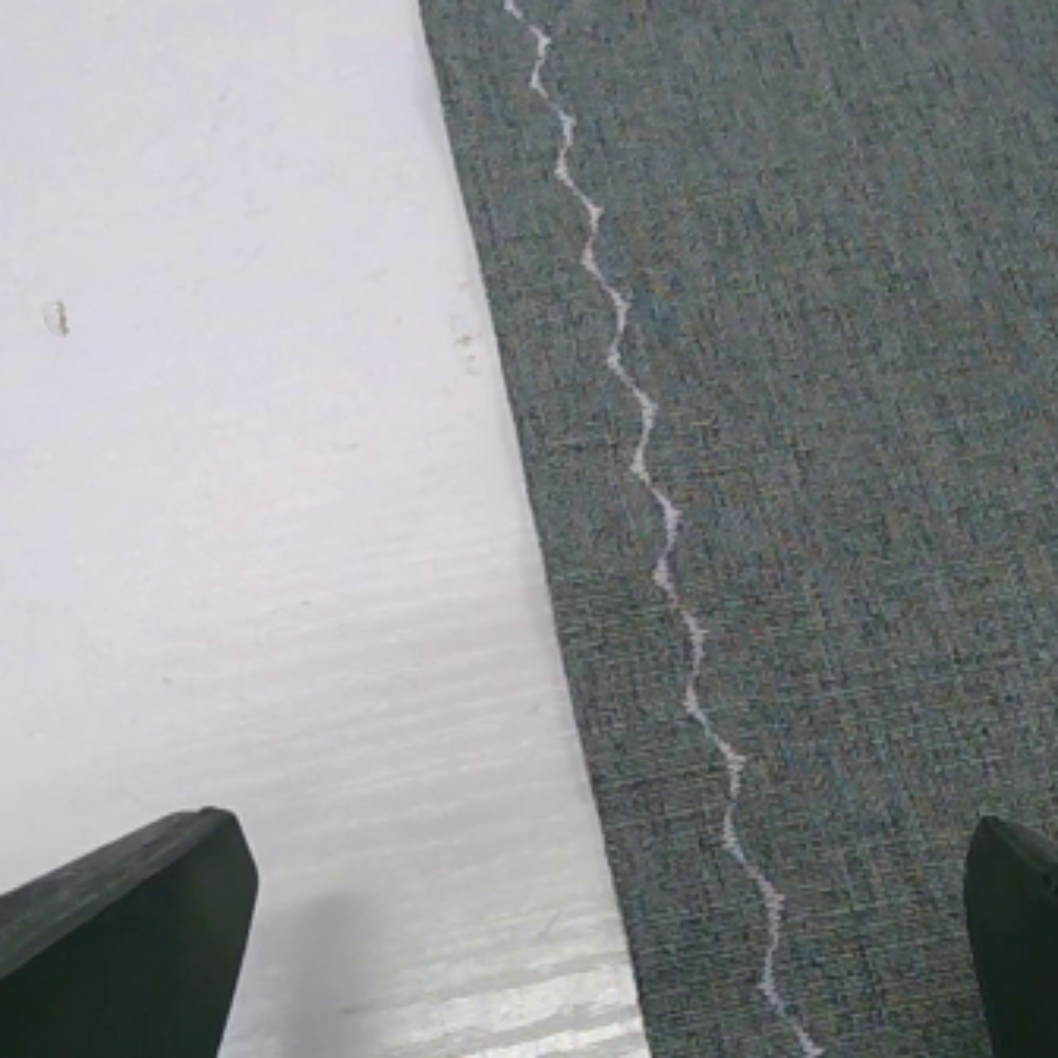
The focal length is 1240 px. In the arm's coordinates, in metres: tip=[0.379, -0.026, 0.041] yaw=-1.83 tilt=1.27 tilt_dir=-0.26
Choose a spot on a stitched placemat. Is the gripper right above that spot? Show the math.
Stitched placemat: pixel (952, 492)
Going straight down, the gripper lands at: (608, 897)
Offset right in the picture ≈ 0.056 m
Offset up in the picture ≈ 0.067 m
Picture right, in the arm's axes = (cos(yaw), sin(yaw)) = (cos(-1.83), sin(-1.83)) = (-0.256, -0.967)
Picture up, in the arm's axes = (-sin(yaw), cos(yaw)) = (0.967, -0.256)
Move = offset right · picture right + offset up · picture up = 0.056 · (-0.256, -0.967) + 0.067 · (0.967, -0.256) = (0.050, -0.071) m
Target = tip + move = (0.379, -0.026) + (0.050, -0.071) = (0.429, -0.097) m
Distance to move = √(0.050² + (-0.071)²) = 0.087 m
Lined up (within 0.02 m)? 0.087 ≥ 0.02, so no
